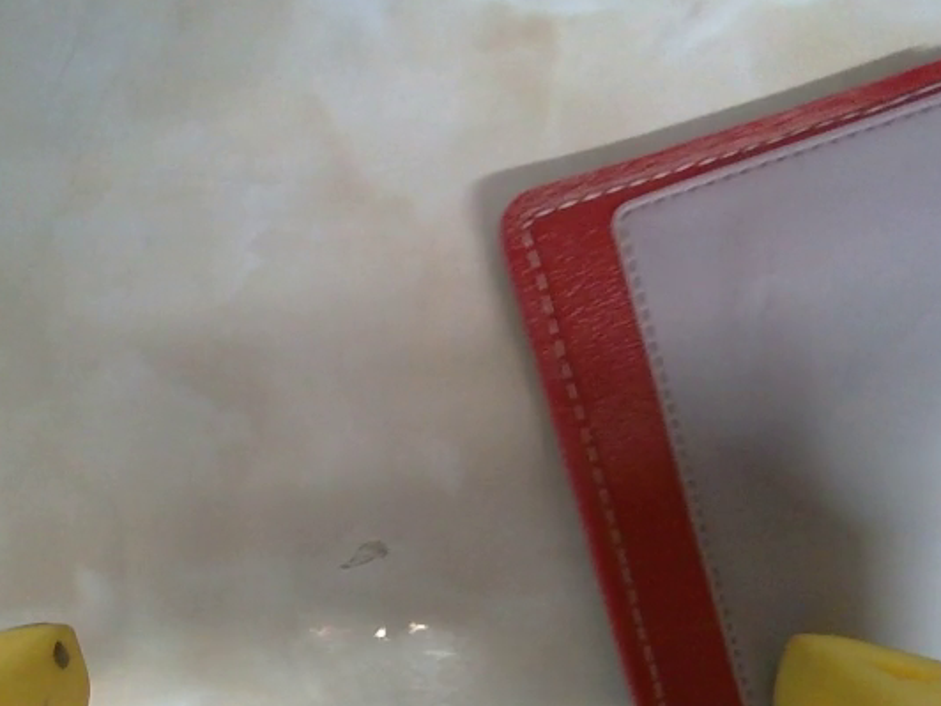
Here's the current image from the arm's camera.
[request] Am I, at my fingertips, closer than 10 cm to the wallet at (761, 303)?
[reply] Yes
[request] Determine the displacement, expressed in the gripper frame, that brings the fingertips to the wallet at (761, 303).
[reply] Right: 4.4 cm, then up: 4.4 cm, then forward: 2.1 cm
